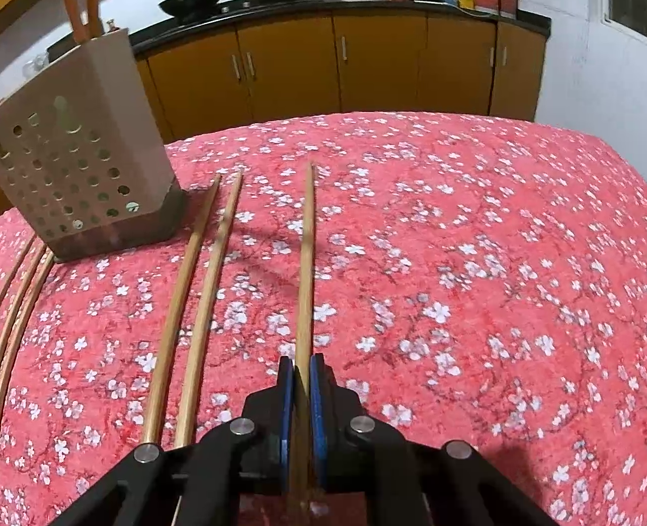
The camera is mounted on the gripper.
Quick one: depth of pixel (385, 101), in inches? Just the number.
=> 50.4
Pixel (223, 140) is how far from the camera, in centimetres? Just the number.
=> 29.2
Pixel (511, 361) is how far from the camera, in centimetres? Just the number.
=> 12.1
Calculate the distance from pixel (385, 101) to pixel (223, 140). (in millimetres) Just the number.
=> 1228
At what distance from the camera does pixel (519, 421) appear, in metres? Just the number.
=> 0.102
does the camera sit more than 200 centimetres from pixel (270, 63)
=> no
